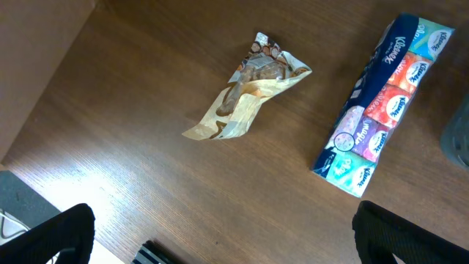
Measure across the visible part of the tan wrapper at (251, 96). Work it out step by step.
Physical span ≈ 16.6 cm
Edges: (220, 138), (285, 51)
Apparent span = √((285 - 220)² + (138 - 51)²) = 109 px
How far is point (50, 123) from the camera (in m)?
0.479
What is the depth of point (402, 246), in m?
0.068
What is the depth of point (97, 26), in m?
0.483
